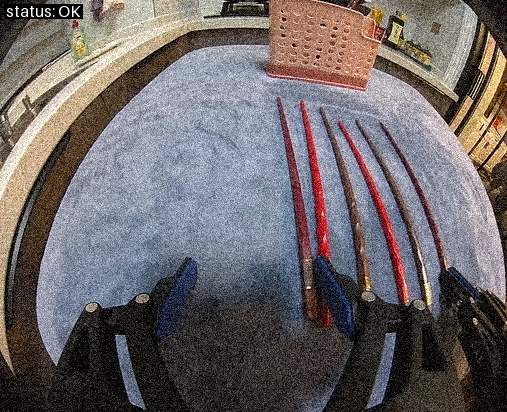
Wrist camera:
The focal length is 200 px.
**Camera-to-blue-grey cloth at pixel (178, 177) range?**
Approximately 15.7 cm

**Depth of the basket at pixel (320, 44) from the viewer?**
Approximately 20.2 cm

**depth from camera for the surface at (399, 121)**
Approximately 22.3 cm

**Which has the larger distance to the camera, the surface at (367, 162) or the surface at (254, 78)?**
The surface at (254, 78)

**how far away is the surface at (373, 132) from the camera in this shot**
Approximately 19.7 cm

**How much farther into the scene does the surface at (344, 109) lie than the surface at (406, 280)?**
Approximately 10.8 cm

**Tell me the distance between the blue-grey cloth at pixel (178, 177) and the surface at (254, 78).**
Approximately 21.0 cm

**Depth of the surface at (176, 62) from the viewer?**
Approximately 32.5 cm

